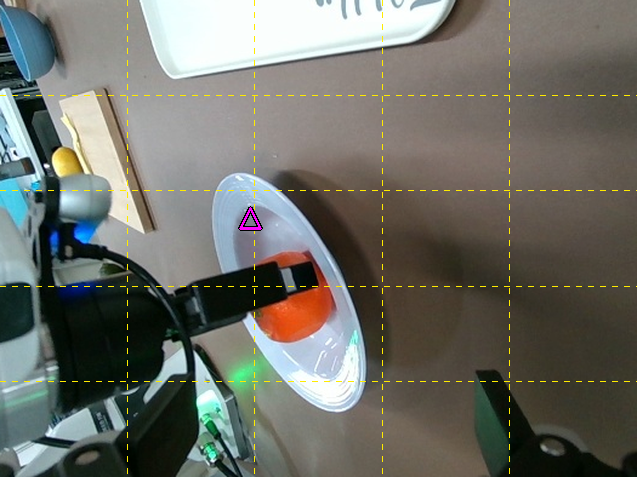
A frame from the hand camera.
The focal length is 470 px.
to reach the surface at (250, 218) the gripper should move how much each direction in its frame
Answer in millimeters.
The move is 91 millimetres to the left, 20 millimetres up and 259 millimetres forward.
